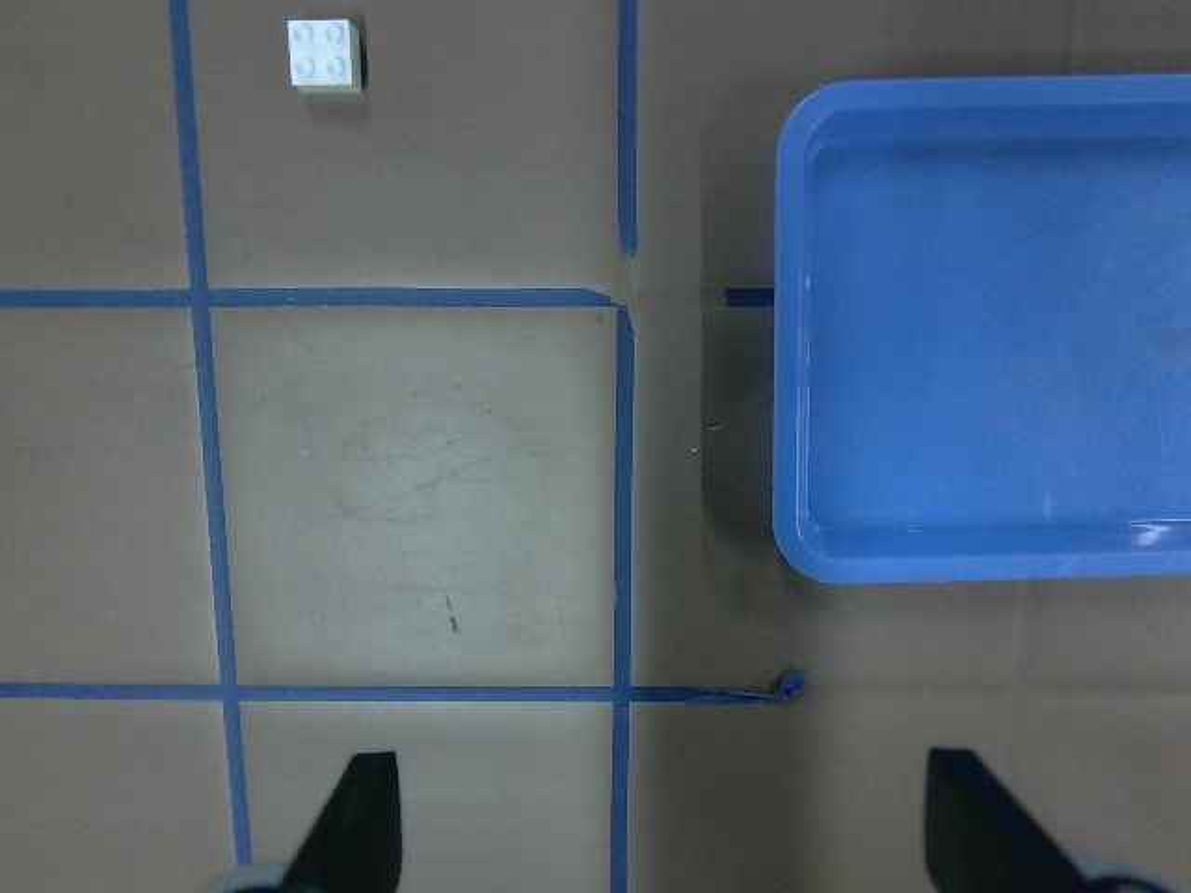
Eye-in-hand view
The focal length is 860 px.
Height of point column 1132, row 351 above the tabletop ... 0 cm.
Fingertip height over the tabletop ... 35 cm.
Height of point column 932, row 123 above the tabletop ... 2 cm.
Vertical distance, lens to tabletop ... 50 cm.
